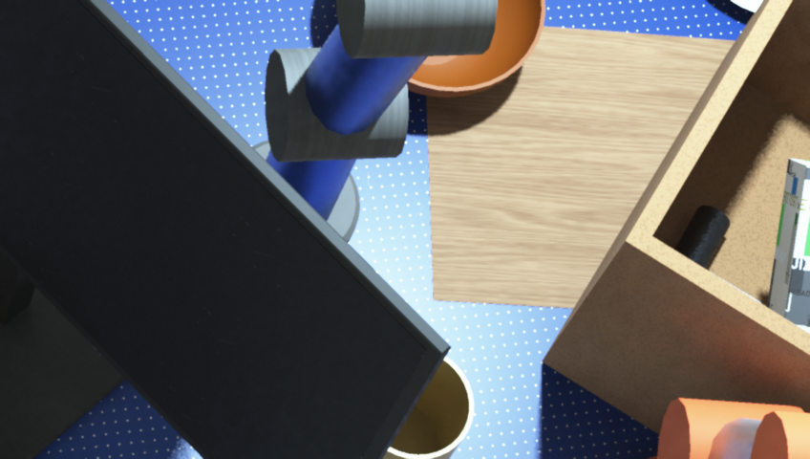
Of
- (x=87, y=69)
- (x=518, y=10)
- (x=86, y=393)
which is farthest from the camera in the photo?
(x=518, y=10)

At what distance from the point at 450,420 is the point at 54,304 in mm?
303

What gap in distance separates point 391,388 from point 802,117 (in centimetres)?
72.3

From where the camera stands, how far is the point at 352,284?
177.6 cm

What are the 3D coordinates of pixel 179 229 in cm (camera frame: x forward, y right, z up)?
(189.9, -13.1, 0.0)

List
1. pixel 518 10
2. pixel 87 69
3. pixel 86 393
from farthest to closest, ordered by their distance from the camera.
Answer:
pixel 518 10 > pixel 86 393 > pixel 87 69

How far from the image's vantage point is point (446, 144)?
2.387 meters

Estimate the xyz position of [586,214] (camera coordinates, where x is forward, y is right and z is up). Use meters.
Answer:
(2.389, 0.132, 0.011)

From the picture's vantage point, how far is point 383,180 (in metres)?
2.365

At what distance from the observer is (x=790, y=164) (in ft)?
7.452

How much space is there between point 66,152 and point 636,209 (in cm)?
51.5

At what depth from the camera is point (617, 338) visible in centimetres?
224.9

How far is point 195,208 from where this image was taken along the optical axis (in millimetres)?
1864

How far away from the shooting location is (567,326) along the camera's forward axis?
227.2cm

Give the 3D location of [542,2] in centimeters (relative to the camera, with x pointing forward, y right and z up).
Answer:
(238.7, 10.0, 16.6)

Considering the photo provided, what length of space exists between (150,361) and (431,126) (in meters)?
0.406

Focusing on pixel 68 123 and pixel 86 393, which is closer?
pixel 68 123

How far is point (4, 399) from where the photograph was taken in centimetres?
222.6

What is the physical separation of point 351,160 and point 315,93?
0.104m

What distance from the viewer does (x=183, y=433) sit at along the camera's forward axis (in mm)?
2102

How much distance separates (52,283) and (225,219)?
11.43 inches

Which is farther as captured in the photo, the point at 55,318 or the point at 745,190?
the point at 745,190
